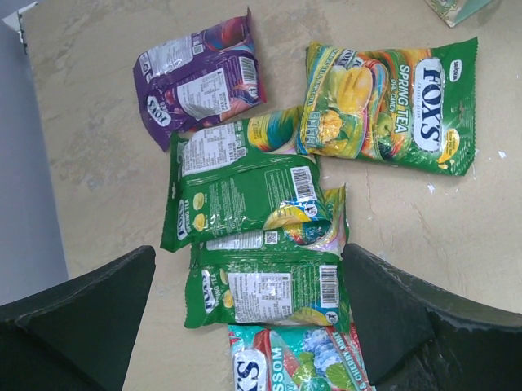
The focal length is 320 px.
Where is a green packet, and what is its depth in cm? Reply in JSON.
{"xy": [397, 107], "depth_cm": 29.6}
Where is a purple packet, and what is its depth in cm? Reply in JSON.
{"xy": [198, 79], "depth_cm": 35.3}
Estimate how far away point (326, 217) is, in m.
0.286
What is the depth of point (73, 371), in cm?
8.4
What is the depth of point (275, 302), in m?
0.282
